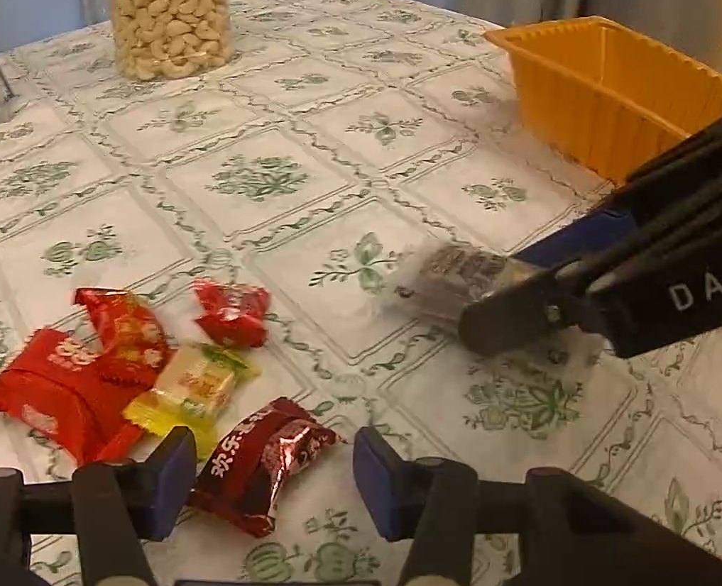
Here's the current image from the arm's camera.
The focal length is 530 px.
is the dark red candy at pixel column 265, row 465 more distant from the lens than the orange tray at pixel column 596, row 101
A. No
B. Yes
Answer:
A
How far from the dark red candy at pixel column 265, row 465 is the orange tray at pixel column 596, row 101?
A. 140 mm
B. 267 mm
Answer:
B
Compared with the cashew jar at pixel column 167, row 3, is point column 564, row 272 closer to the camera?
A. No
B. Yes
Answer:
B
